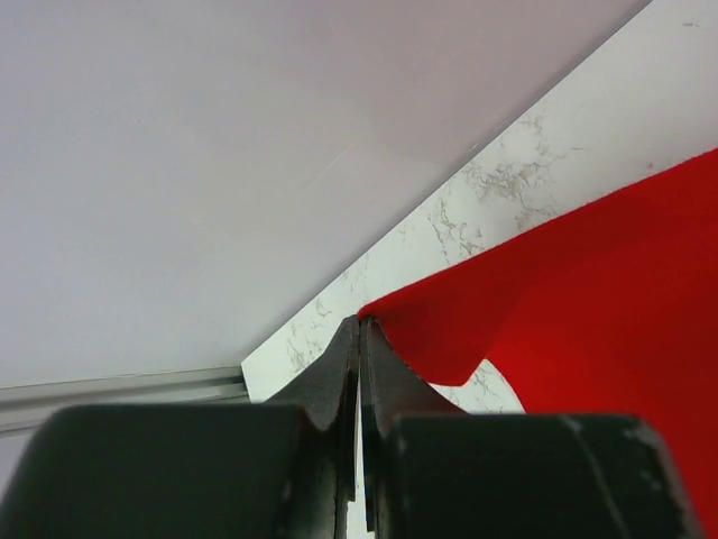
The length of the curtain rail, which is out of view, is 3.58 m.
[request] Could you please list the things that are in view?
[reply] In view are a dark gripper, a red cloth, a white marbled surface, a plain pale wall and a pale strip at the lower left.
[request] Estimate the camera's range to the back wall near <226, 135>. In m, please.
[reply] 0.202
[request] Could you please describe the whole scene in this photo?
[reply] A dark gripper reaches in from the bottom of the view, with its tips at the edge of a piece of red cloth. The cloth lies on a white surface with grey marbling, and a plain pale wall runs diagonally behind it. A pale strip, perhaps a ledge or skirting, can be seen at the lower left.
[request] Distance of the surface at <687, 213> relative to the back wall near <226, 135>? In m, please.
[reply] 0.201
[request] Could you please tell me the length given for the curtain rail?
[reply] The length given for the curtain rail is 3.58 m.
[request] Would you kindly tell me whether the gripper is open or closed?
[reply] The gripper looks closed, or very nearly so, with its tips together.
